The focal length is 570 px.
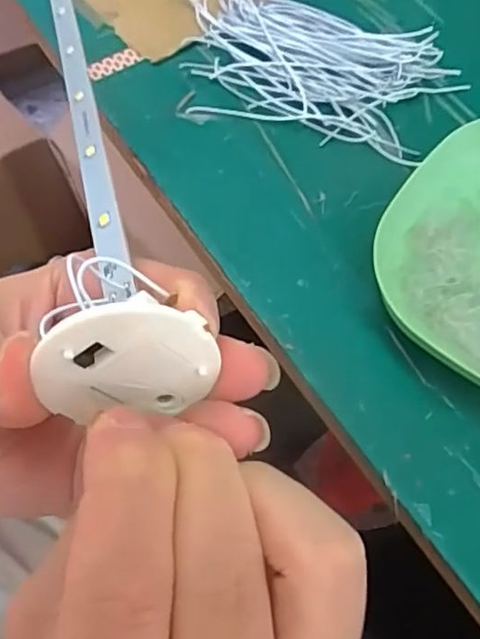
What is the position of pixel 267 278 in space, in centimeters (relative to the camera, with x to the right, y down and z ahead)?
(1.5, -1.8, 29.2)

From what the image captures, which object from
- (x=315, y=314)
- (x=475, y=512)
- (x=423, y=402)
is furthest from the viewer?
(x=315, y=314)

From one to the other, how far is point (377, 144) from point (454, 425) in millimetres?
162

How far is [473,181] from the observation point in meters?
0.305

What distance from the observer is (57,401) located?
0.123m

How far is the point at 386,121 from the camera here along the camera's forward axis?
33.5 centimetres

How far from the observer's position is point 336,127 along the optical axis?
1.090ft

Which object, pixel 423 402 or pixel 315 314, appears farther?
pixel 315 314

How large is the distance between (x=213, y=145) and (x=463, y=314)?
6.44 inches

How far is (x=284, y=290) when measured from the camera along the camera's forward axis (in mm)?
288

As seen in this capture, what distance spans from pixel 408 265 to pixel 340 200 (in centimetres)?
5.6

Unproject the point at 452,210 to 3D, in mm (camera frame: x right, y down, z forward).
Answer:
(110, -53, 299)

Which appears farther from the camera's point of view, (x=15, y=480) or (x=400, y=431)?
(x=400, y=431)

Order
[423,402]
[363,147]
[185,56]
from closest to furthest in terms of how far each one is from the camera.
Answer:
1. [423,402]
2. [363,147]
3. [185,56]

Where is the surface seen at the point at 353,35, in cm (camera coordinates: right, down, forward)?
(6.8, -15.8, 35.8)

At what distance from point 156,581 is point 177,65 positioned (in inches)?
12.97

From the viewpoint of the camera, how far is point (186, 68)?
36.2 centimetres

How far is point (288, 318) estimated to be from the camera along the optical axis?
0.925 feet

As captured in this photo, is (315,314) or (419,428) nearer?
(419,428)

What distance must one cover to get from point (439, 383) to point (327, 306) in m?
0.066

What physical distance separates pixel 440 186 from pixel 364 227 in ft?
0.136

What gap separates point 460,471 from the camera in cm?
23.7

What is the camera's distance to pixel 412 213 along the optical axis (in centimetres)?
28.6
